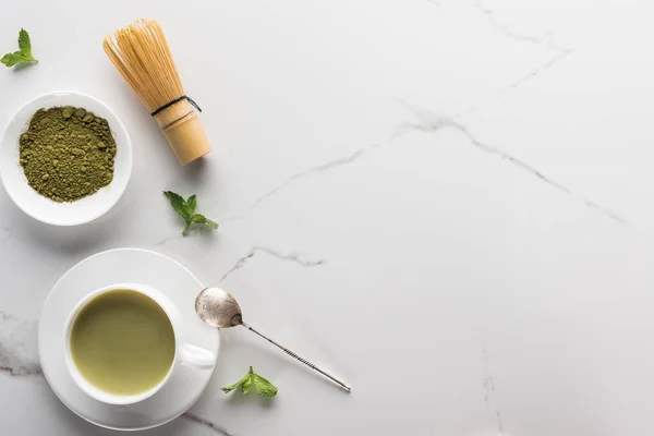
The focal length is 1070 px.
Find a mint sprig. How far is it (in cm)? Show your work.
Pixel: (188, 210)
Edges: (164, 191), (215, 229)
Apparent size = sqrt((215 - 164)^2 + (229 - 191)^2) = 64 px
Physical size ≈ 5.1 cm
Distance from the camera = focal length * physical size / apparent size = 1070 * 5.1 / 64 = 85.3 cm
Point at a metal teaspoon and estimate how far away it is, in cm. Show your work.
Pixel: (232, 316)
Edges: (197, 295), (351, 389)
Apparent size = sqrt((351 - 197)^2 + (389 - 295)^2) = 180 px
Physical size ≈ 13.9 cm
Distance from the camera = focal length * physical size / apparent size = 1070 * 13.9 / 180 = 82.6 cm
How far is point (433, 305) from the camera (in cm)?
87.9
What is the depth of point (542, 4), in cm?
87.8
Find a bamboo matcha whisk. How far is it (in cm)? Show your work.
Pixel: (158, 85)
Edges: (125, 27), (198, 157)
Apparent size = sqrt((198 - 125)^2 + (157 - 27)^2) = 149 px
Physical size ≈ 11.7 cm
Distance from the camera = focal length * physical size / apparent size = 1070 * 11.7 / 149 = 84.0 cm
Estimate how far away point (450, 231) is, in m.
0.881
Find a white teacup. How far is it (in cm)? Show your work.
Pixel: (180, 353)
Edges: (65, 351), (213, 353)
Apparent size = sqrt((213 - 65)^2 + (353 - 351)^2) = 148 px
Physical size ≈ 11.0 cm
Distance from the camera = focal length * physical size / apparent size = 1070 * 11.0 / 148 = 79.5 cm
